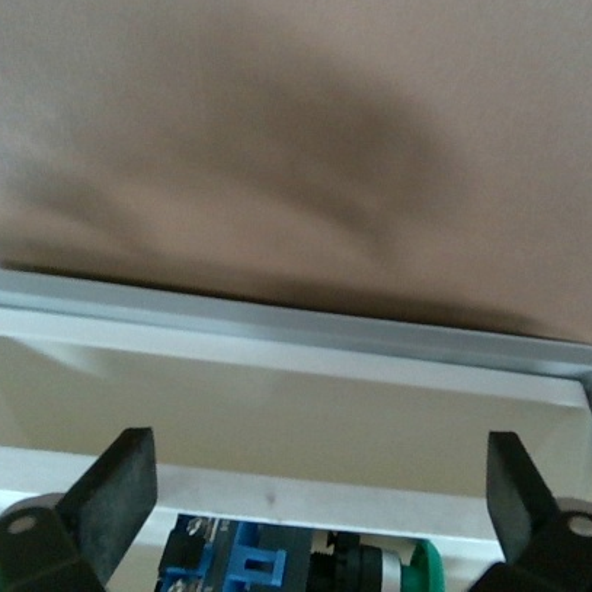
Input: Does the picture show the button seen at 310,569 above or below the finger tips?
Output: below
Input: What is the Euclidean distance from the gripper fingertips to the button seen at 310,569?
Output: 3.2 centimetres
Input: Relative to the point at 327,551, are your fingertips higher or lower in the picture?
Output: higher
